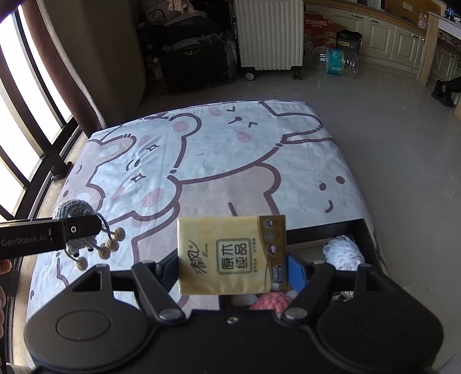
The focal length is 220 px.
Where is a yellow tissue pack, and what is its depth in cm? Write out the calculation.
Position in the image: (226, 255)
Opposite edges: (178, 256), (285, 253)
Size in pixels = √((285 − 178)² + (256 − 253)²) = 107 px
Real size ≈ 6.2 cm
Distance from the camera = focal length × real size / size in pixels = 220 × 6.2 / 107 = 12.7 cm
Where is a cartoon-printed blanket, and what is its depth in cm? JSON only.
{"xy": [239, 157], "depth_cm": 43.2}
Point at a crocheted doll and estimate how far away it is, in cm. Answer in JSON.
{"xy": [69, 208], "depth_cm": 15.3}
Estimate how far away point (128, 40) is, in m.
0.77
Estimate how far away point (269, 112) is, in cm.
52.3
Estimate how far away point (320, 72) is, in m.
1.09
